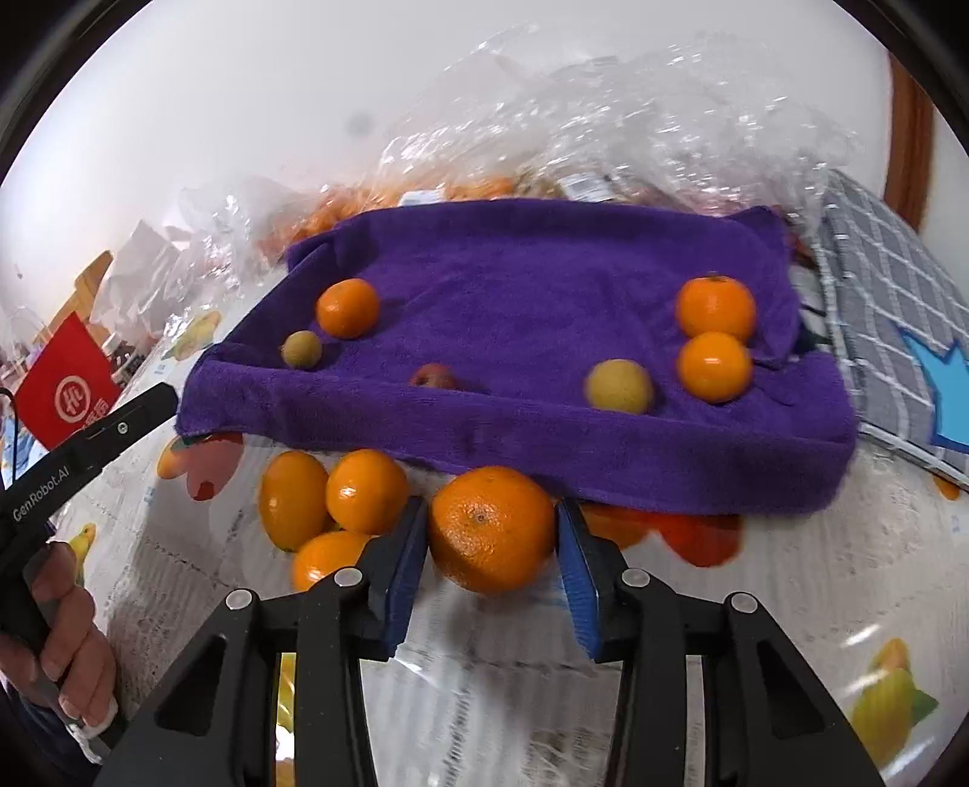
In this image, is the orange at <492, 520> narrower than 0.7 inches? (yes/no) No.
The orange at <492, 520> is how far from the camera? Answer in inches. Around 3.9 inches.
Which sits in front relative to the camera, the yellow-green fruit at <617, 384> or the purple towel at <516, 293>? The nearer one is the yellow-green fruit.
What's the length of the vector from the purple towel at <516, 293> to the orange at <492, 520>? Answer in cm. I'd say 16.1 centimeters.
